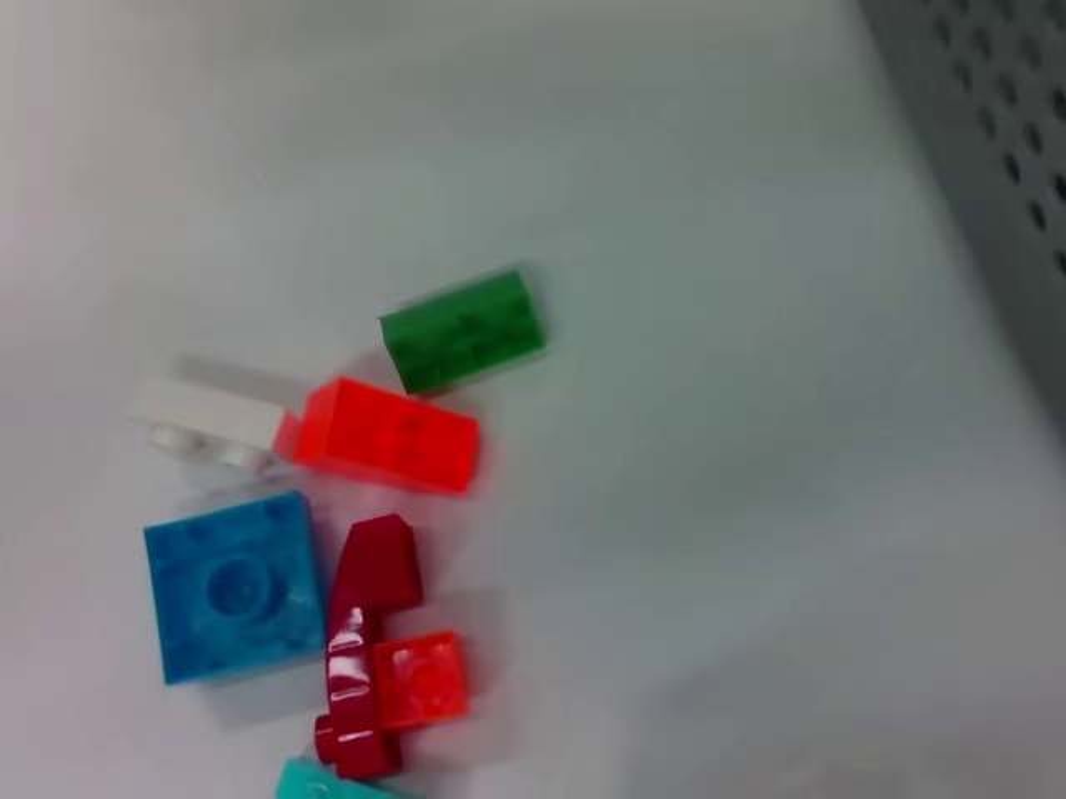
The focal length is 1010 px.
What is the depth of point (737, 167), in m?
0.23
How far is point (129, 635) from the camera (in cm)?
21.1
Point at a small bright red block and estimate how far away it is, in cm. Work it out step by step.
Position in the image: (420, 669)
Edge pixels: (377, 687), (463, 673)
Apparent size = √((463 − 377)² + (687 − 673)²) = 87 px
Actual size ≈ 1.7 cm
Depth = focal length × actual size / apparent size = 1010 × 1.7 / 87 = 19.7 cm
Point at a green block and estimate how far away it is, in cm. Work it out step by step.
Position in the image: (478, 325)
Edge pixels: (393, 359), (532, 307)
Apparent size = √((532 − 393)² + (359 − 307)²) = 148 px
Actual size ≈ 3.1 cm
Depth = focal length × actual size / apparent size = 1010 × 3.1 / 148 = 21.2 cm
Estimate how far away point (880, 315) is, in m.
0.22
